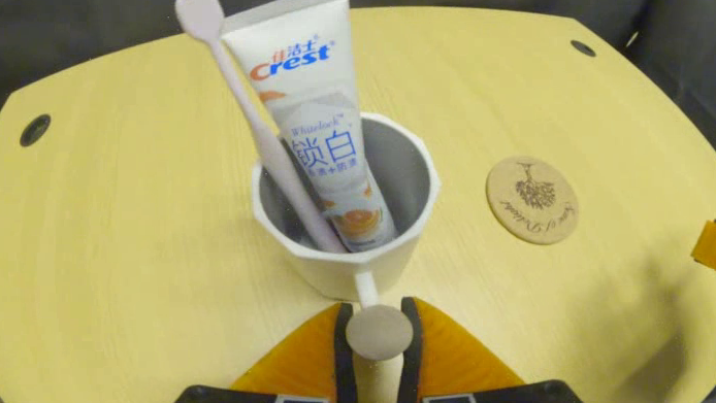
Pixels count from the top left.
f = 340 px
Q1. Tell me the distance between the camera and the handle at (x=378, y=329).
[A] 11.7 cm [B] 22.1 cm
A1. A

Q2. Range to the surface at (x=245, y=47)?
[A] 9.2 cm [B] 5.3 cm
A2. A

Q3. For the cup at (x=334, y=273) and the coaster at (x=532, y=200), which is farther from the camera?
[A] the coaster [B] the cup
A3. A

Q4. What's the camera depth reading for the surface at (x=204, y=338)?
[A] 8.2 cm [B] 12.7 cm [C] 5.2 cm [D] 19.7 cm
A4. D

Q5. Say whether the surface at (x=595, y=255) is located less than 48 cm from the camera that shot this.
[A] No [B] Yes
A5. B

